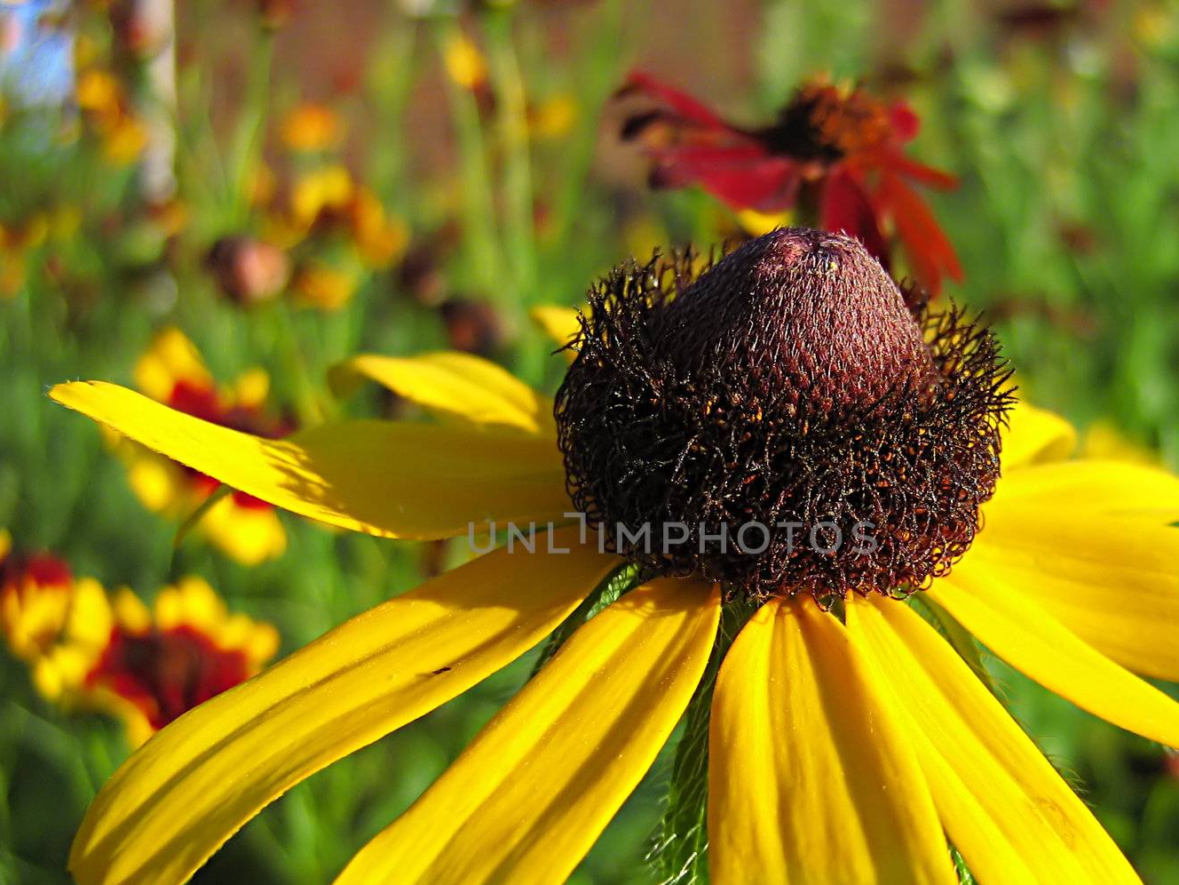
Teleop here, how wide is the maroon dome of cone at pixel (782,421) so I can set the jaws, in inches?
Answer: 0.8
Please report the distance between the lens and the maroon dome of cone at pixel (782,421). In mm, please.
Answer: 85
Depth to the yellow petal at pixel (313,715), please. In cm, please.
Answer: 8.0
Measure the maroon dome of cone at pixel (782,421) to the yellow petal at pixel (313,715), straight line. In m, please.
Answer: 0.026
